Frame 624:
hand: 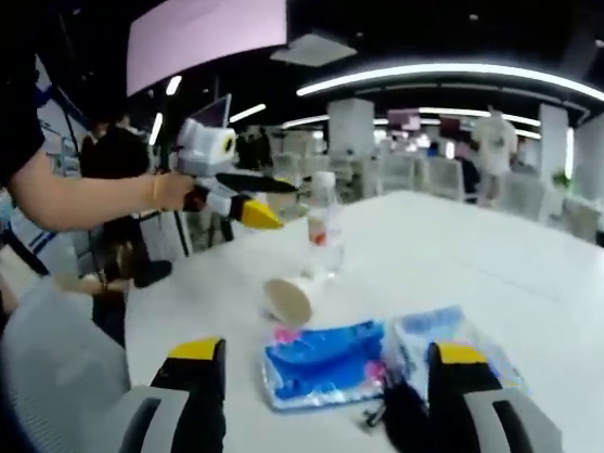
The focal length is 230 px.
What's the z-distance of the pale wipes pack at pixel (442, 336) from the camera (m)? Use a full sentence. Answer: Relative to the camera, the pale wipes pack at pixel (442, 336) sits at a depth of 0.212 m.
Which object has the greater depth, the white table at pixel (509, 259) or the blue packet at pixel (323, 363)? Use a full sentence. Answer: Ranking the white table at pixel (509, 259) and the blue packet at pixel (323, 363) by depth, the farther comes out as the white table.
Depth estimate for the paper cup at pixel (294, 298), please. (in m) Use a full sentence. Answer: Along the camera's viewing axis, the paper cup at pixel (294, 298) is 0.274 m out.
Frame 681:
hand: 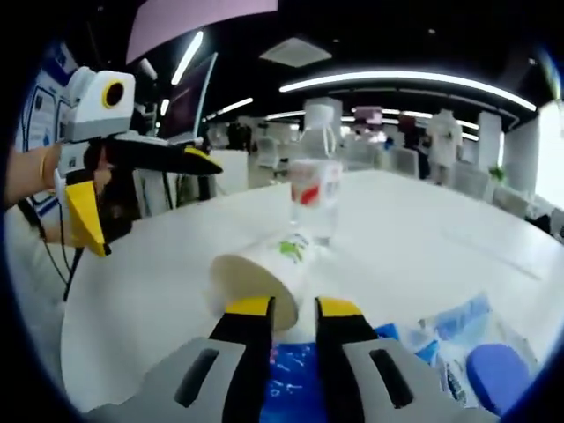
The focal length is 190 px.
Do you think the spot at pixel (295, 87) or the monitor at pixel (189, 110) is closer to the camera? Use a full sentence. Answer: The spot at pixel (295, 87) and the monitor at pixel (189, 110) differ in depth, and the closer of them is the monitor at pixel (189, 110).
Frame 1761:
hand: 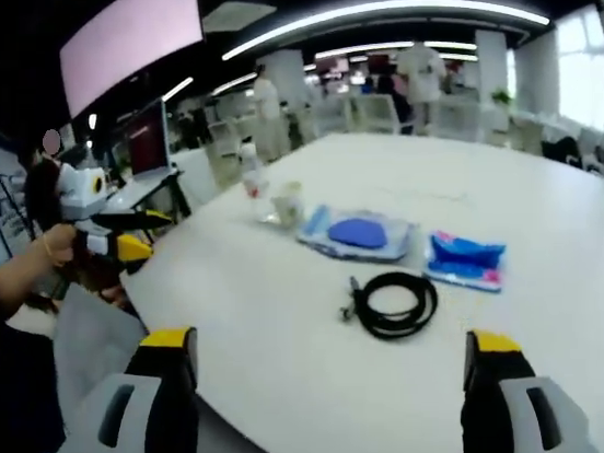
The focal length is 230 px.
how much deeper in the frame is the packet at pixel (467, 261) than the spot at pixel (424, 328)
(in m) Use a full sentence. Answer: The range offset of the packet at pixel (467, 261) beyond the spot at pixel (424, 328) is 0.048 m.
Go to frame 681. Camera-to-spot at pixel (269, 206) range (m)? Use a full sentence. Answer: Seen from the camera, the spot at pixel (269, 206) lies at a depth of 0.386 m.
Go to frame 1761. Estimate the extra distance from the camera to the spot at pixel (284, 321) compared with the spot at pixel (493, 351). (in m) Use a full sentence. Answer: Behind the spot at pixel (493, 351), at a greater camera distance, sits the spot at pixel (284, 321), by 0.240 m.
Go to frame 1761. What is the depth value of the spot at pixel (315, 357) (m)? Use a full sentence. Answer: The distance from the camera to the spot at pixel (315, 357) is 0.245 m.
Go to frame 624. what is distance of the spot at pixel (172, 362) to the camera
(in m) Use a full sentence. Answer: The spot at pixel (172, 362) has a depth from the camera of 0.073 m.
